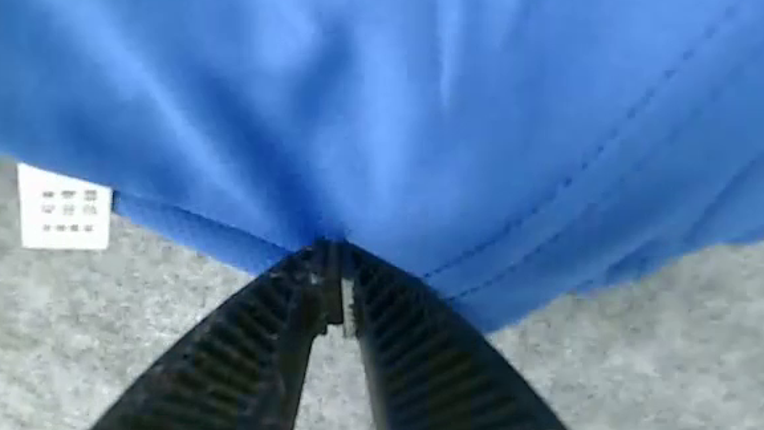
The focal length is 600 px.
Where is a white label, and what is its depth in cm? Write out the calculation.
Pixel: (66, 207)
Opposite edges: (20, 206), (112, 208)
Apparent size = sqrt((112 - 20)^2 + (208 - 206)^2) = 92 px
Actual size ≈ 2.1 cm
Depth = focal length * actual size / apparent size = 600 * 2.1 / 92 = 13.7 cm
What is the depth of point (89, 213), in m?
0.13
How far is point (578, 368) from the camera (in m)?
0.14
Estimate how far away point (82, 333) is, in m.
0.15
